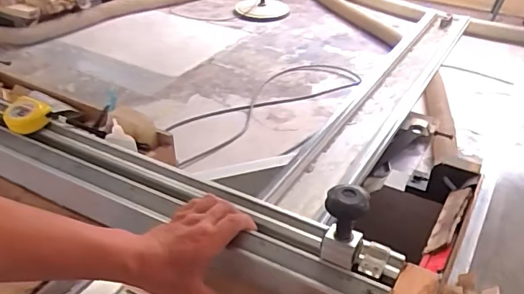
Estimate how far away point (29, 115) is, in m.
0.71
